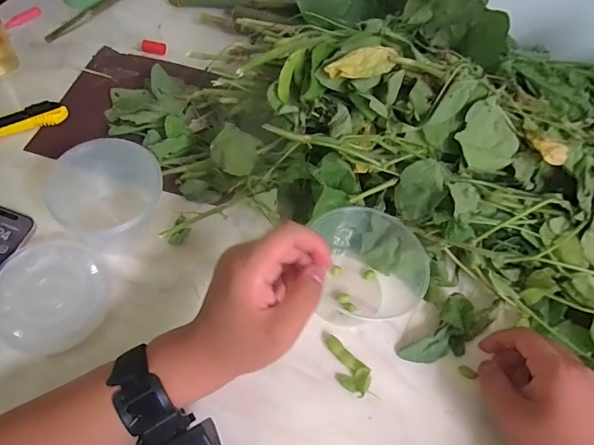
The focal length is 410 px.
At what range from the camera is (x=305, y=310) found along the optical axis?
28.1cm

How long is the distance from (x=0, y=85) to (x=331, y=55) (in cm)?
53.6

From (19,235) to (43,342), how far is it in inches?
5.06

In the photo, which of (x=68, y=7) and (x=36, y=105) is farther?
(x=68, y=7)

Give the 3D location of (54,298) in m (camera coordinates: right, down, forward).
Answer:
(-0.240, 0.076, 0.369)

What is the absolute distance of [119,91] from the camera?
21.19 inches

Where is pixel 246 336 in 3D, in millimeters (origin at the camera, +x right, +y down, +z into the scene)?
(-35, 75, 267)

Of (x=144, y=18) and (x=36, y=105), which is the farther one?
(x=144, y=18)

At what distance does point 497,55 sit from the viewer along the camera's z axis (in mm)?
466

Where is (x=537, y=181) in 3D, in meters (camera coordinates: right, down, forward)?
(0.229, -0.041, 0.457)

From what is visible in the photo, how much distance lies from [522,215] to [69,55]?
63.8cm

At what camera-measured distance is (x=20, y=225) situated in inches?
15.97

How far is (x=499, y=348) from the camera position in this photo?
407mm

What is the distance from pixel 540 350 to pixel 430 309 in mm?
98

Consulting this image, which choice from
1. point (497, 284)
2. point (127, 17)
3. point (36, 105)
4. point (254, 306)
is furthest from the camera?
point (127, 17)

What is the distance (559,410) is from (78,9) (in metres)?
0.832

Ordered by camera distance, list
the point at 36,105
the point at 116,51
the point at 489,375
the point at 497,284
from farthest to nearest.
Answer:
the point at 116,51
the point at 36,105
the point at 497,284
the point at 489,375

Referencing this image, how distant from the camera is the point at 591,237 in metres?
0.456

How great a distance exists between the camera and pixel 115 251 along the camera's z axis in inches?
16.07

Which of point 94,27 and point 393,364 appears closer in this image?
point 393,364

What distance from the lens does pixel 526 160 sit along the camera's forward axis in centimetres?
44.7

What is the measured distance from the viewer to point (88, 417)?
277mm

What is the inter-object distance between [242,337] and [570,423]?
0.249 meters
